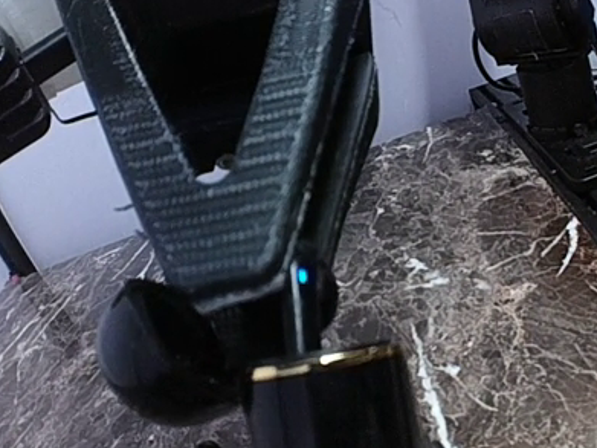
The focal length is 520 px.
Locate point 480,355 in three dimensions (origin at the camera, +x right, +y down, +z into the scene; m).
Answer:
(0.090, 0.067, 0.246)

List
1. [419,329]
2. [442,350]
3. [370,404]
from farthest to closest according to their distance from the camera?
[419,329], [442,350], [370,404]

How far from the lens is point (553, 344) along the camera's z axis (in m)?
0.228

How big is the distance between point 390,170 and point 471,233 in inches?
6.49

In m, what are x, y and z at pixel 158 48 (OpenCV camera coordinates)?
(-0.029, -0.035, 0.099)

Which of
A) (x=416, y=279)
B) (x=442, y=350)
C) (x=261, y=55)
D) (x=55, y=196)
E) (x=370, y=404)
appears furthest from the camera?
(x=55, y=196)

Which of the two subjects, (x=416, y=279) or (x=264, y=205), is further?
(x=416, y=279)

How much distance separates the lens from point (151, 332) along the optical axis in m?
0.062

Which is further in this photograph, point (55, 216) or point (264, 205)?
point (55, 216)

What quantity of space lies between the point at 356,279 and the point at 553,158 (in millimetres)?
173

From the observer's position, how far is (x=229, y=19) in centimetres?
9.6

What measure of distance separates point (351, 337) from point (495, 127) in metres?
0.282

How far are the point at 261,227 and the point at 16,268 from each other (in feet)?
2.742

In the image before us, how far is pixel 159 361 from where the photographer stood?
0.061 m

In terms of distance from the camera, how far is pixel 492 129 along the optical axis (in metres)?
0.475

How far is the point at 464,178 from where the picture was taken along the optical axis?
0.412m

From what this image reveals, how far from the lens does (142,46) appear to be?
9.4cm

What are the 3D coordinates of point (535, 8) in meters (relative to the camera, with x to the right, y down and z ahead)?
(0.160, -0.146, 0.309)

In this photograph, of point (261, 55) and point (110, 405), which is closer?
point (261, 55)

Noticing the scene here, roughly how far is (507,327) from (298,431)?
0.739ft

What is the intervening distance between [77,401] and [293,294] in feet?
1.167

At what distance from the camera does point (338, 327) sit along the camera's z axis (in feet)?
1.041

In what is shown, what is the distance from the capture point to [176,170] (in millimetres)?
73
